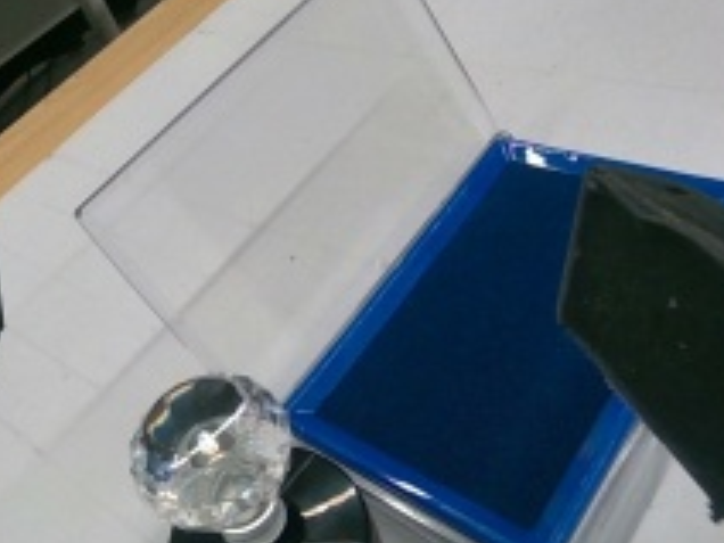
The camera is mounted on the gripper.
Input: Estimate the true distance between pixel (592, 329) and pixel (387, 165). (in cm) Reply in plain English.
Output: The actual distance between pixel (592, 329) and pixel (387, 165) is close to 15.0cm.
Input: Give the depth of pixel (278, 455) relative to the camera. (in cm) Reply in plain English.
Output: The distance from the camera to pixel (278, 455) is 15.3cm.
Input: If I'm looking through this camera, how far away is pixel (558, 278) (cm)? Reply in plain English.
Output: The depth at pixel (558, 278) is 22.9cm.
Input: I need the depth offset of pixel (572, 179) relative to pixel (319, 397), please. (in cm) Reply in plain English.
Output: Relative to pixel (319, 397), pixel (572, 179) is further back by 3.9cm.
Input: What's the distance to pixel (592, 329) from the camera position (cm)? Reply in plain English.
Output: In camera coordinates, pixel (592, 329) has a depth of 10.6cm.
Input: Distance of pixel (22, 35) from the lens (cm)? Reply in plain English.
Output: The z-distance from the camera to pixel (22, 35) is 161.0cm.
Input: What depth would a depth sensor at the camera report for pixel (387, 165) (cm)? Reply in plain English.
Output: In this image, the depth of pixel (387, 165) is roughly 24.9cm.
